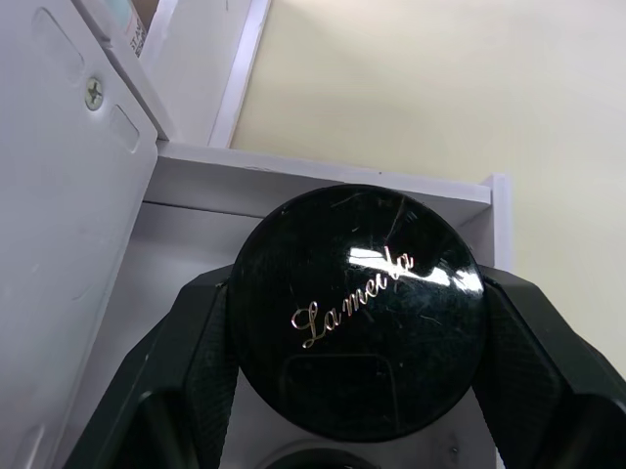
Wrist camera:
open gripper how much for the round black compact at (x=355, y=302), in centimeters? 4.9 cm, roughly.
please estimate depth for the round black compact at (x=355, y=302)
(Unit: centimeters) I'd say 7.2 cm.
